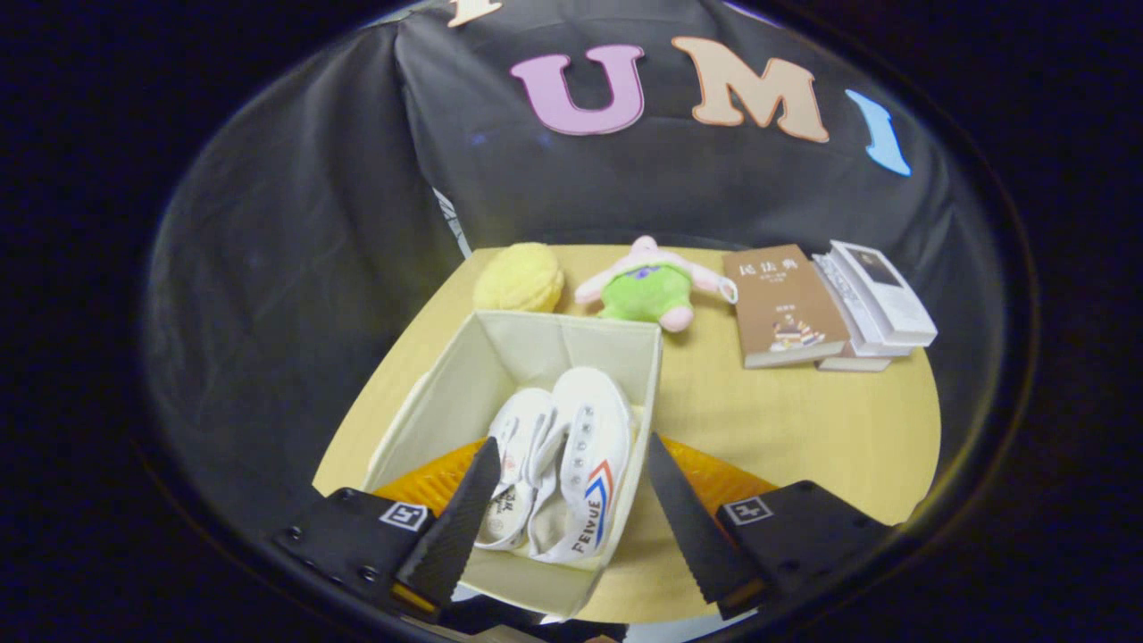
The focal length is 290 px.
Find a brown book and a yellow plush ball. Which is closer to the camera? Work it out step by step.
Brown book: pixel (791, 324), depth: about 34.5 cm
Yellow plush ball: pixel (521, 278), depth: about 45.8 cm
Depths: 34.5 < 45.8
Closer to the camera: brown book
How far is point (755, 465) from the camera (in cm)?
27.7
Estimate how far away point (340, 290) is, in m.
0.545
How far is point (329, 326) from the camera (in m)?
0.533
